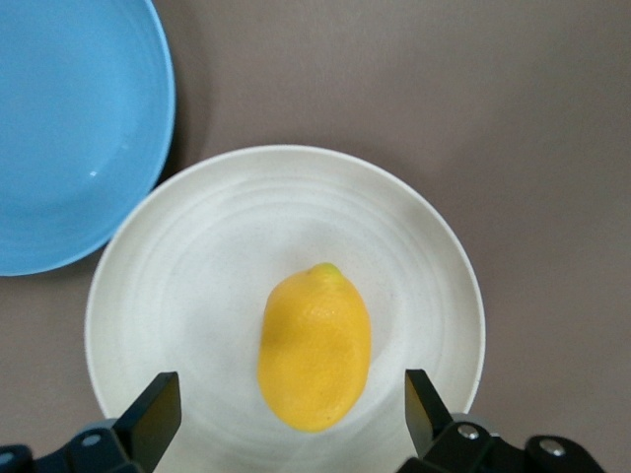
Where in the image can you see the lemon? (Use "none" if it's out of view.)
column 314, row 347

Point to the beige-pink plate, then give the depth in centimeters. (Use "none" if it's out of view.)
column 198, row 256, 23.3 cm

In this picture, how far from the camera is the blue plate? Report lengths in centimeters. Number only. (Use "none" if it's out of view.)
22.4

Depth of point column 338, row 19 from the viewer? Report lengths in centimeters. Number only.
22.2

